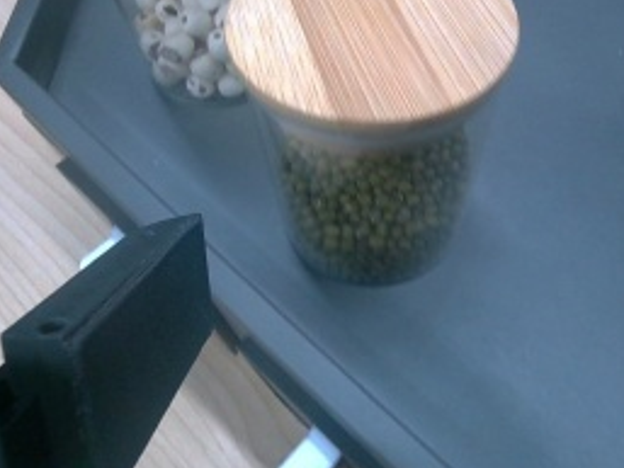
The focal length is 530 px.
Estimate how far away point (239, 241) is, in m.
0.178
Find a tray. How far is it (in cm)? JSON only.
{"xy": [491, 377], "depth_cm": 15.7}
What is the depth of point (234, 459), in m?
0.241
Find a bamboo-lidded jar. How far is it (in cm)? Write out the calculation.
Position in the image: (372, 23)
Opposite edges: (268, 138), (511, 59)
Span in the image = √((511 - 268)² + (138 - 59)²) = 256 px
Real span ≈ 5.6 cm
Distance = focal length × real span / span in the image = 530 × 5.6 / 256 = 11.6 cm
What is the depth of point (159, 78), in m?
0.203
